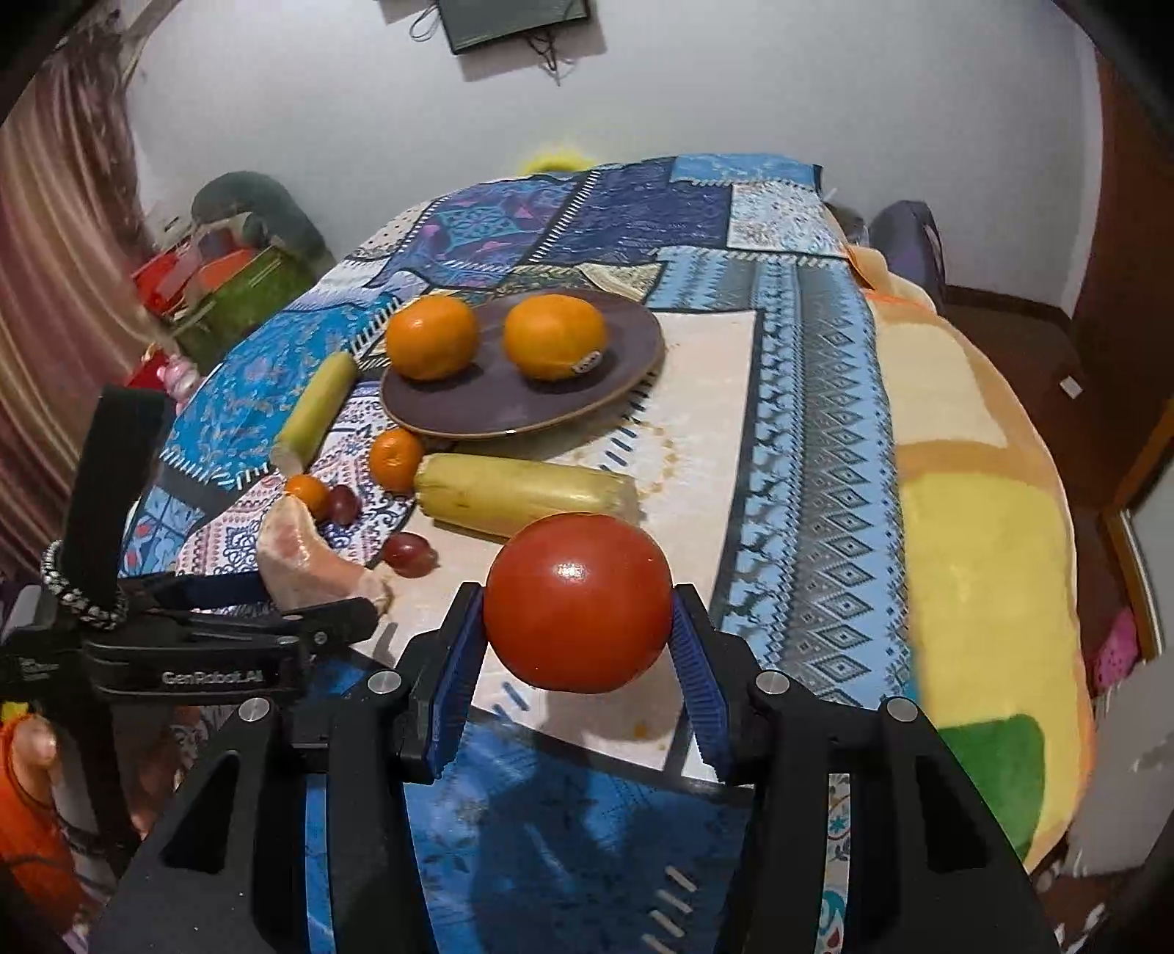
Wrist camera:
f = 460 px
On the screen, which way vertically is the red tomato at pixel <579, 602> from the green basket at pixel <235, 293>? Up or down?
Answer:
Down
Is the red tomato at pixel <579, 602> wider than a width of 6.1 cm? Yes or no?
Answer:
No
Which side of the image would the patterned blue patchwork cloth at pixel <792, 368> move toward on its way to the green basket at pixel <235, 293>, the left or the right?
Answer:
Left
